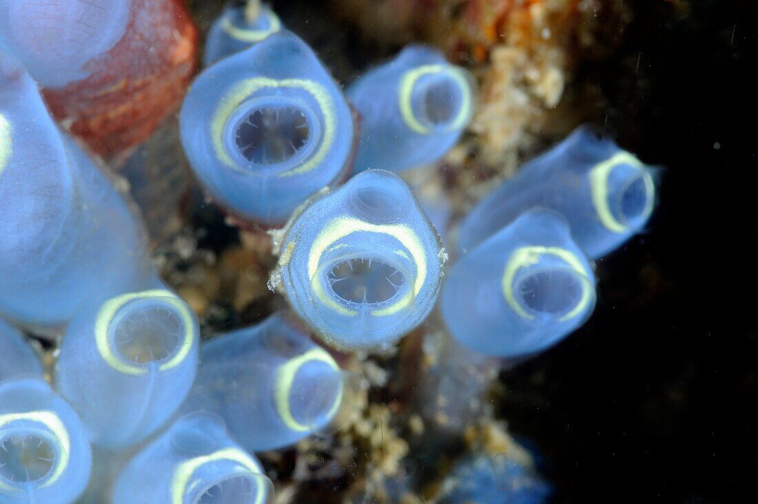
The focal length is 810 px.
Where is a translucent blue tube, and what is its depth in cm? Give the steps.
Pixel: (573, 194)
Edge pixels: (467, 215), (653, 182)
Apparent size = sqrt((653 - 467)^2 + (215 - 182)^2) = 189 px
Real size ≈ 1.3 cm
Distance from the camera = focal length * real size / apparent size = 810 * 1.3 / 189 = 5.6 cm
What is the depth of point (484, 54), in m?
0.06
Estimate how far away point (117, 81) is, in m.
0.05
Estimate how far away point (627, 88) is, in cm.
5.9
